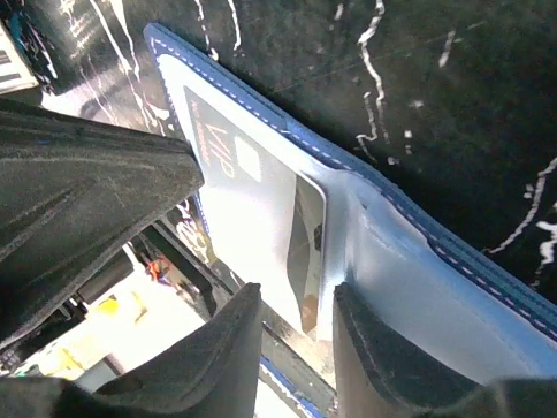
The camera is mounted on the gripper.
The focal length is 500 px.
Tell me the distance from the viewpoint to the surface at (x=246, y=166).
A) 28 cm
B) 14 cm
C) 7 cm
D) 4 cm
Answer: B
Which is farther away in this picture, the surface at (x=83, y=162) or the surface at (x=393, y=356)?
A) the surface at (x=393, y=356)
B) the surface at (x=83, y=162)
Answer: B
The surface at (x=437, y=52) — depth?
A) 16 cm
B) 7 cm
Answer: B
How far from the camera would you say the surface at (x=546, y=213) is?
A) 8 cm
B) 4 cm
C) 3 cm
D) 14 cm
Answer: A
